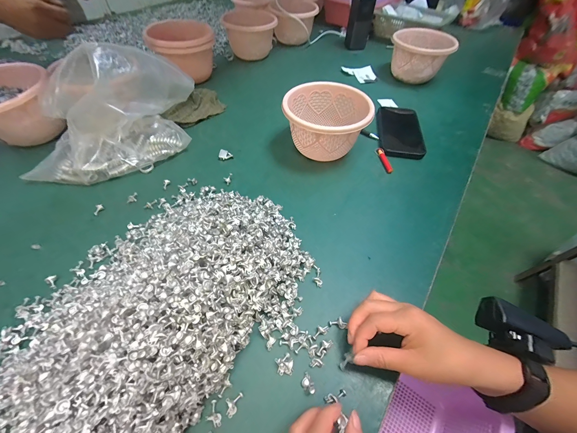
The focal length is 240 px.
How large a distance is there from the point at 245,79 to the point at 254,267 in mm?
557

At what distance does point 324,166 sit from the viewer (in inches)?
16.75

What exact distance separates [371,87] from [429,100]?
13.6cm

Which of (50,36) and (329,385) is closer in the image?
(329,385)

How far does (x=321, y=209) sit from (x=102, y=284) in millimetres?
287

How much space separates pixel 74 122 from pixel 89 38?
55.6cm

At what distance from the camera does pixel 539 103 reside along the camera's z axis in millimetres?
1606

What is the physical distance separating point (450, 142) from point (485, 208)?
3.937 ft

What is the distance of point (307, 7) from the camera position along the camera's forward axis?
691mm

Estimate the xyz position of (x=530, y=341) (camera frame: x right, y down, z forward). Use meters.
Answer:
(0.221, 0.114, 0.222)

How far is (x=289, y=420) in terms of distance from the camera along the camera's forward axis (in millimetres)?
227

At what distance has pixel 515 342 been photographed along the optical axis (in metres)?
0.227

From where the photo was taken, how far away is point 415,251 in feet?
1.127

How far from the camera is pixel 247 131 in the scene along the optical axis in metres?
0.484

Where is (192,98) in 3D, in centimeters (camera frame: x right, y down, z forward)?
(-19.2, -23.5, 48.6)

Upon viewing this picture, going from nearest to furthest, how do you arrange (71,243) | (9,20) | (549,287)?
(71,243) → (9,20) → (549,287)

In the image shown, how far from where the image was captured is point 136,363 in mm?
200

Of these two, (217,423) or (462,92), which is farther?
(462,92)

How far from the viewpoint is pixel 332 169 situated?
1.386 feet

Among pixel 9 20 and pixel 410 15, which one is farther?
pixel 410 15

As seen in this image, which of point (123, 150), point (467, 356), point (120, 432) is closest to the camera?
point (120, 432)

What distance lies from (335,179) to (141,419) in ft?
1.213

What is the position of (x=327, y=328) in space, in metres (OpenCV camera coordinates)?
(0.043, 0.125, 0.271)
